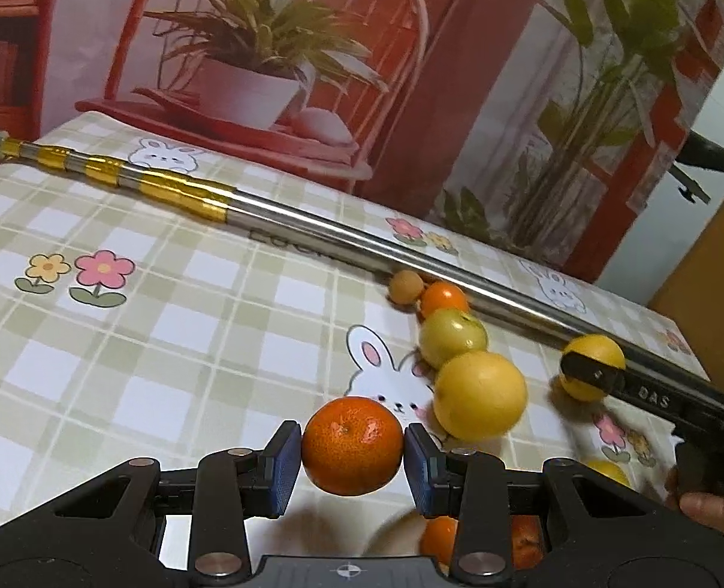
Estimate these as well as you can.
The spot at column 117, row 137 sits 41.2 cm from the camera.
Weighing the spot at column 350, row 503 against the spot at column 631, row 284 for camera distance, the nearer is the spot at column 350, row 503.
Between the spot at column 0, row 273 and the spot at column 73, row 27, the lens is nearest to the spot at column 0, row 273.
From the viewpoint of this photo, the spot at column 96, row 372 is 20.2 cm away.
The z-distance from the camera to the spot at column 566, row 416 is 32.4 cm.
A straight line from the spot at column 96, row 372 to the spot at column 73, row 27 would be 57.5 cm long.
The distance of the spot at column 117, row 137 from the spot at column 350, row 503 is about 43.3 cm.
